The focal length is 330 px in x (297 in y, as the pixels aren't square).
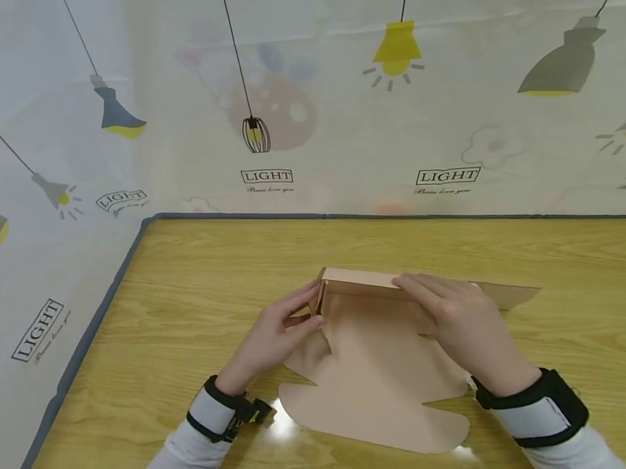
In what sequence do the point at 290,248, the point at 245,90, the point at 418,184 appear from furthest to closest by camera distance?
the point at 290,248, the point at 418,184, the point at 245,90

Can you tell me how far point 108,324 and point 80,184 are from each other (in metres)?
0.276

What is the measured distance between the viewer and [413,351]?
0.494 metres

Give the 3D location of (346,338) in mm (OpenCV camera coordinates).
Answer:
(49, 175, 505)

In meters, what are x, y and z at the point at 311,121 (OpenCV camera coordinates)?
(-0.004, -0.181, 0.475)

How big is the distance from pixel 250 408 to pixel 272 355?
78 mm

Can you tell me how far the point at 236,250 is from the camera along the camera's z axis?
628 mm

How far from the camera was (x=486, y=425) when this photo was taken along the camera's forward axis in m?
0.435

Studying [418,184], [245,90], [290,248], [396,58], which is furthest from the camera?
[290,248]

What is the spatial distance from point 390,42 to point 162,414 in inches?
24.30

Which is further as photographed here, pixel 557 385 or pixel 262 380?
pixel 262 380

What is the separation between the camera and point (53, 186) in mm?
453

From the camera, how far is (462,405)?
449 mm

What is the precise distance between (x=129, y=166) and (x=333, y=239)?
0.390 meters

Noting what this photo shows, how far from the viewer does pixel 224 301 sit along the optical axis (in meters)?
0.559

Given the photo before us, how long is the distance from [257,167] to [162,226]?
27.9cm

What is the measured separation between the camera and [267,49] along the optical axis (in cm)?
39.6

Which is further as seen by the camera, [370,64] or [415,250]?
[415,250]

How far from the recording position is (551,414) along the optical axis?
32.6 centimetres

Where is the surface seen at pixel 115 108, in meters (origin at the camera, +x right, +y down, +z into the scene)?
(-0.277, -0.196, 0.429)

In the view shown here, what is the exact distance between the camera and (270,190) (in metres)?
0.600

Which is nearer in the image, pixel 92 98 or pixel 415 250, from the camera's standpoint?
pixel 92 98

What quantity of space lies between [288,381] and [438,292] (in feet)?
0.837
